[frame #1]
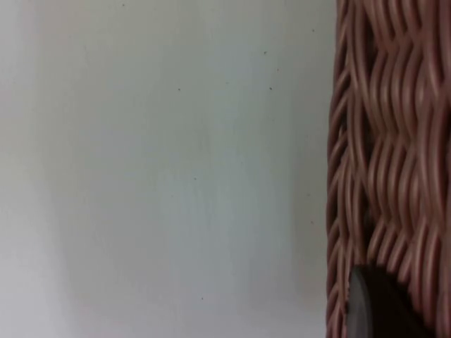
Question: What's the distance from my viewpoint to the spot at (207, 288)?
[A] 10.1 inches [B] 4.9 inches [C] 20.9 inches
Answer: A

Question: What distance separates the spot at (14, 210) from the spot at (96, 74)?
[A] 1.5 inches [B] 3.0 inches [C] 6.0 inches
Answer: B

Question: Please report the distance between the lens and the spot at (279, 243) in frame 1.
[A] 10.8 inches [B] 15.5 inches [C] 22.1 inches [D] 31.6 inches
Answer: A

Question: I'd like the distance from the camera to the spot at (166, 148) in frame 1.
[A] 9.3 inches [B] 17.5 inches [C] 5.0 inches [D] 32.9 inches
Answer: A

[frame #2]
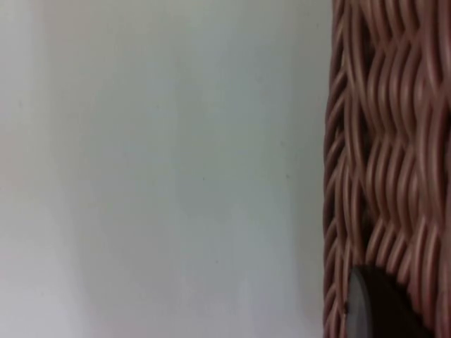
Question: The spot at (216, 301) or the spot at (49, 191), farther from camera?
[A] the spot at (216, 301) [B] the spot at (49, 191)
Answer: A

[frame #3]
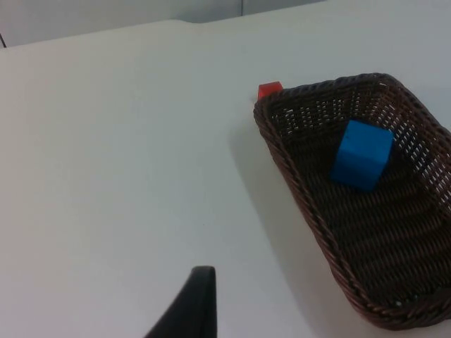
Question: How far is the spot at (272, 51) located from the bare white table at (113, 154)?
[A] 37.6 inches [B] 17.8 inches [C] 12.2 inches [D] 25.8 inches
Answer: C

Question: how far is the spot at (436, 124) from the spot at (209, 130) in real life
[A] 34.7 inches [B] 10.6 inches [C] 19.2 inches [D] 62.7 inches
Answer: B

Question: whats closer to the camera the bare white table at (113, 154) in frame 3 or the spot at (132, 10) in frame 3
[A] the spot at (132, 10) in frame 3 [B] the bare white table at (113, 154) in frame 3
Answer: B

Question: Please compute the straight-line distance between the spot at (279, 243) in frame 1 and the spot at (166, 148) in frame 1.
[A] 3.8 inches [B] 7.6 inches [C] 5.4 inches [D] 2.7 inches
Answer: A

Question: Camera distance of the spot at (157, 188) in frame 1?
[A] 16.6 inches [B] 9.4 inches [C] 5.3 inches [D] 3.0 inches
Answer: B

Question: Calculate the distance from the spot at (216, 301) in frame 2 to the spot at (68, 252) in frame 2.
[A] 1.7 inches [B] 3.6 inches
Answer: B

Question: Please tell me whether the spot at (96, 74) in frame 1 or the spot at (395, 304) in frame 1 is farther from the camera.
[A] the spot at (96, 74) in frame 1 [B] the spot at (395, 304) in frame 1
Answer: A

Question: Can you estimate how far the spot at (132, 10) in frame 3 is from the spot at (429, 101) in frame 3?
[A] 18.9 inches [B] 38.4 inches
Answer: A

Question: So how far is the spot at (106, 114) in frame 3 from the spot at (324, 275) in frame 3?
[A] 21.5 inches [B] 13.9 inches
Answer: B

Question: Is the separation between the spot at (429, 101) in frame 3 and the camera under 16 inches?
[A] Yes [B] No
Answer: B

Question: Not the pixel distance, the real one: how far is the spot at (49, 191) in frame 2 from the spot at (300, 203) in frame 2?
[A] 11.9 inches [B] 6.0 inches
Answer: B

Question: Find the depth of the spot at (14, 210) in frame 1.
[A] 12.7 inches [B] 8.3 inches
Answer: B

